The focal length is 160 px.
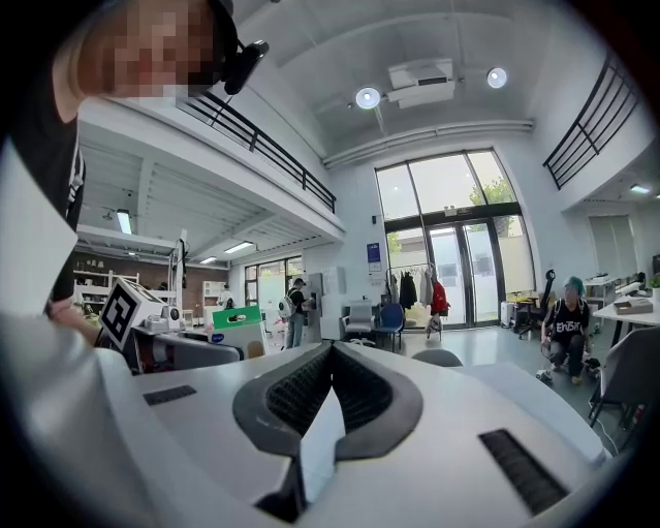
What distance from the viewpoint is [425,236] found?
3.386 metres

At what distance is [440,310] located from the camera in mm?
2623

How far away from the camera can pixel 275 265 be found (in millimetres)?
5264

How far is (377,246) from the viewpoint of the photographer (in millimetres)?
3630

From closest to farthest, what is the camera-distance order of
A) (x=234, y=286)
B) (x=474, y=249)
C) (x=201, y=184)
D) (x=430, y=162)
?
(x=201, y=184), (x=474, y=249), (x=430, y=162), (x=234, y=286)

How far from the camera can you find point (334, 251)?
412.0cm

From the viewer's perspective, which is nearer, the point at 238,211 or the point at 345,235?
the point at 238,211

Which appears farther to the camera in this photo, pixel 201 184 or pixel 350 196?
pixel 350 196

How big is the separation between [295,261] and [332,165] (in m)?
3.176

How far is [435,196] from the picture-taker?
10.975ft

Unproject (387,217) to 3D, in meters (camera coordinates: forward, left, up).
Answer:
(3.870, -1.524, 1.231)

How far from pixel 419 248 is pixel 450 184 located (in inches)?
77.47

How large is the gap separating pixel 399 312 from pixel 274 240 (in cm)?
365.5

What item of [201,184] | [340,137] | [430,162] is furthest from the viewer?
[340,137]

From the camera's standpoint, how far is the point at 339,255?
4.038 m

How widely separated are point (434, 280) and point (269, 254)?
15.929 feet

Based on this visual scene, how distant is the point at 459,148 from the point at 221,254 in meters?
8.117

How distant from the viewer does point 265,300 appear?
17.241ft

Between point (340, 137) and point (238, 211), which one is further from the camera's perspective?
point (340, 137)

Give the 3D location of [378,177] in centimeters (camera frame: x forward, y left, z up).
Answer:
(411.4, -141.8, 255.6)

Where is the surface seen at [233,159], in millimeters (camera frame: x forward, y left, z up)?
(1551, 1198, 1300)

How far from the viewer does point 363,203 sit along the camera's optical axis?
3.935 metres

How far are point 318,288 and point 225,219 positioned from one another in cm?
261.5
